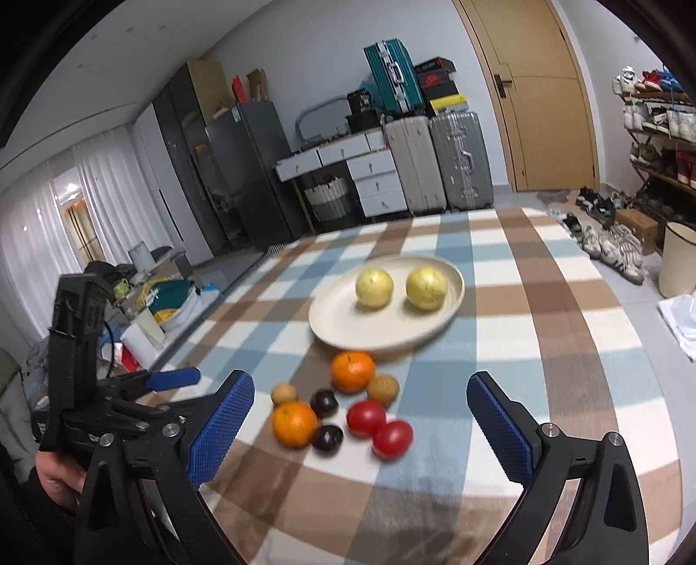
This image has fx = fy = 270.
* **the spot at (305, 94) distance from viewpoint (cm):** 203
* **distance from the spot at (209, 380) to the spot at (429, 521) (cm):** 33
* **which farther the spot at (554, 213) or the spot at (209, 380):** spot at (554, 213)
